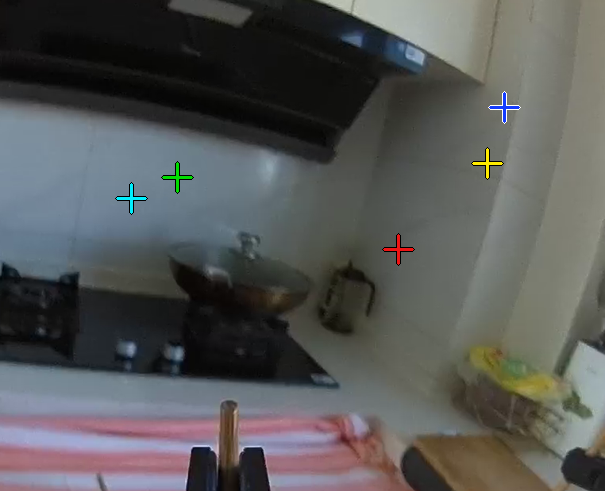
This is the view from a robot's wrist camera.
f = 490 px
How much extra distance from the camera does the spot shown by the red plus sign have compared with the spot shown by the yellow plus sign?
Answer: Approx. 0.7 feet.
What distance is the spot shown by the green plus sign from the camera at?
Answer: Approx. 4.0 feet.
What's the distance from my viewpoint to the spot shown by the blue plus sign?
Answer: Approx. 3.4 feet.
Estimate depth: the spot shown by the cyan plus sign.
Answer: Approx. 3.8 feet.
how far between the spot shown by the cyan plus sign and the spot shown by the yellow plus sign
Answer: Approx. 2.8 feet.
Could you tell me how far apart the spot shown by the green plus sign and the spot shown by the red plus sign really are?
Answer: Approx. 1.9 feet.
